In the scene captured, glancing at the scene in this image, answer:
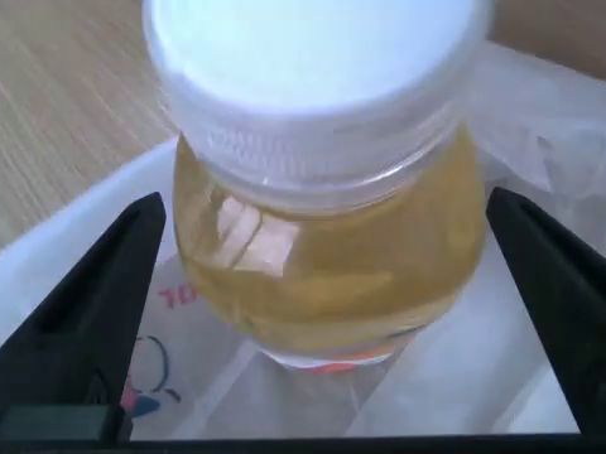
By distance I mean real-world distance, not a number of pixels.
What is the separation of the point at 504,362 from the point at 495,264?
0.146ft

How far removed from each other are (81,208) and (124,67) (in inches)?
4.09

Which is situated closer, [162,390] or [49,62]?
[162,390]

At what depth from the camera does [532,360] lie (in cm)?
15.0

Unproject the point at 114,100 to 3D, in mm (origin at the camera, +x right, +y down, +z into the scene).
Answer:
(-114, -77, 246)

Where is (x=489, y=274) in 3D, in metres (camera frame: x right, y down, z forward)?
(0.080, 0.020, 0.180)

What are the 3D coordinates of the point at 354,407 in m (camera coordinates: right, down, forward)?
(0.020, 0.071, 0.162)

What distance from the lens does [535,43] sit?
0.248m

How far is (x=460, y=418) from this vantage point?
0.485 feet

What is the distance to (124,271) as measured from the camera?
9.3 cm

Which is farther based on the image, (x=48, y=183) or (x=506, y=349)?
(x=48, y=183)

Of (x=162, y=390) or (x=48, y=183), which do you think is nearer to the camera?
(x=162, y=390)

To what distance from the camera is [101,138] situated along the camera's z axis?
233 millimetres

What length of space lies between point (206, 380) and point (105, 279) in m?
0.102

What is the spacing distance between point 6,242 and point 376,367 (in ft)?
0.633

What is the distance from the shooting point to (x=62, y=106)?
246 mm

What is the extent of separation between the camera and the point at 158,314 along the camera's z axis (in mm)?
184

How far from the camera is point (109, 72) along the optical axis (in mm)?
256

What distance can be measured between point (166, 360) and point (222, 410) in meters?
0.033

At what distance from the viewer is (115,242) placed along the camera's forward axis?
9.5 centimetres

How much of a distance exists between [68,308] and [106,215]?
0.442 feet
